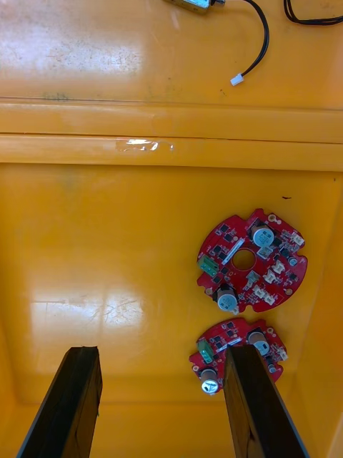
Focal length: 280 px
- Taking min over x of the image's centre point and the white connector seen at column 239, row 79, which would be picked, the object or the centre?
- the centre
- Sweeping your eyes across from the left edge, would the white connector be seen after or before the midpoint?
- after
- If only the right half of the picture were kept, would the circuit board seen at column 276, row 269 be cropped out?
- no
